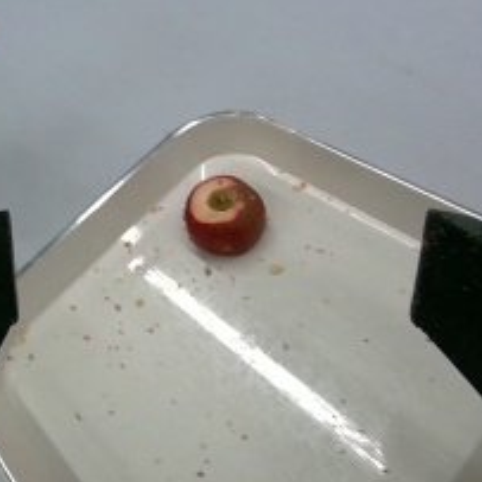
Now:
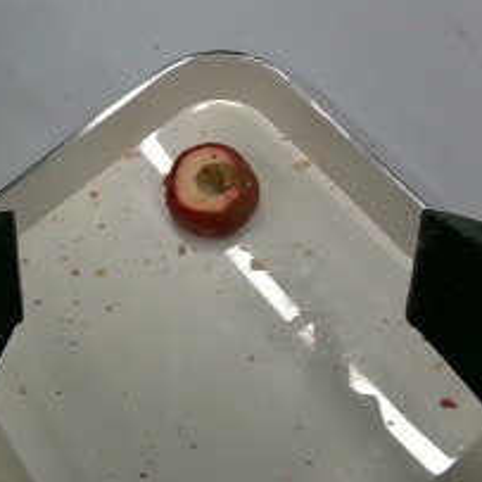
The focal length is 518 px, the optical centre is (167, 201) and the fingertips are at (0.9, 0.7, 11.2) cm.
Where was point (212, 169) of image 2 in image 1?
[220, 194]
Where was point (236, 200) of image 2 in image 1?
[243, 211]
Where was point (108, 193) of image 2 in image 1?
[139, 241]
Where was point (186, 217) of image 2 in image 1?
[205, 238]
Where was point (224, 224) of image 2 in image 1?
[238, 237]
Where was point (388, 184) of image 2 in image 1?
[380, 180]
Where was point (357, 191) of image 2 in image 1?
[352, 195]
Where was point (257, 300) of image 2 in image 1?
[282, 298]
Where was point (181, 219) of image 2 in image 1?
[203, 243]
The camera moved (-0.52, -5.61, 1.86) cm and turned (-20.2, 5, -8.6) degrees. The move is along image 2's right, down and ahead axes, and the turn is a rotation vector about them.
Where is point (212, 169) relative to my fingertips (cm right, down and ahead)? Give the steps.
In image 1: (220, 194)
Lens distortion: small
Corrected for the turn = (220, 194) rotated by (20.2, -5, 8.6) degrees = (191, 9)
Shift in y = 9 - 169 = -160 px
Pixels from centre = 9 - 201 = -192 px
Depth = (focal length × move down - pixels from centre × move ahead) / shift = (518 × (-5.61) - (-192) × 1.86) / (-160) = (-2905.98 - (-357.12)) / (-160) = -2548.86 / (-160) = 15.9 cm
Right of the camera = (x - centre x) × depth / focal length = (212 - 167) × 15.9 / 518 = 1.4 cm
Down from the camera = (y - centre y) × depth / focal length = (169 - 201) × 15.9 / 518 = -1.0 cm
Offset = (right, down, depth) - fingertips = (1.4, -1.0, 15.9) - (0.9, 0.7, 11.2) = (0.5, -1.7, 4.7) cm
Between the fingers? no
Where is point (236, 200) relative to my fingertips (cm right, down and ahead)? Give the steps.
In image 1: (243, 211)
Lens distortion: small
Corrected for the turn = (243, 211) rotated by (20.2, -5, 8.6) degrees = (212, 32)
Shift in y = 32 - 200 = -168 px
Pixels from centre = 32 - 201 = -169 px
Depth = (focal length × move down - pixels from centre × move ahead) / shift = (518 × (-5.61) - (-169) × 1.86) / (-168) = (-2905.98 - (-314.34)) / (-168) = -2591.64 / (-168) = 15.4 cm
Right of the camera = (x - centre x) × depth / focal length = (236 - 167) × 15.4 / 518 = 2.1 cm
Down from the camera = (y - centre y) × depth / focal length = (200 - 201) × 15.4 / 518 = 0.0 cm
Offset = (right, down, depth) - fingertips = (2.1, 0.0, 15.4) - (0.9, 0.7, 11.2) = (1.2, -0.7, 4.2) cm
Between the fingers? no
